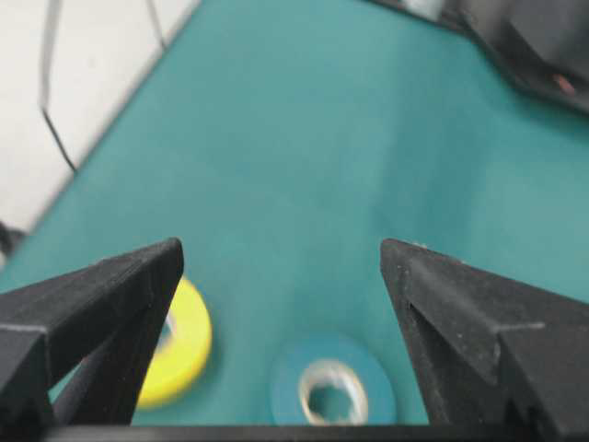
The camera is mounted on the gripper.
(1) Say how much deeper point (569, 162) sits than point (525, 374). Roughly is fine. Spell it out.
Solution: Thirty-nine centimetres.
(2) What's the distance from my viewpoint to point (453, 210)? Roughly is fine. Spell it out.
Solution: Forty-three centimetres.
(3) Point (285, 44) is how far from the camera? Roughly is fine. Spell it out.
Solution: Forty-nine centimetres.
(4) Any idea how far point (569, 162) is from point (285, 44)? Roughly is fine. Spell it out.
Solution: Twenty-five centimetres.
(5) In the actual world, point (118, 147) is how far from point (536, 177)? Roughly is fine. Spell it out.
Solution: Thirty-one centimetres.
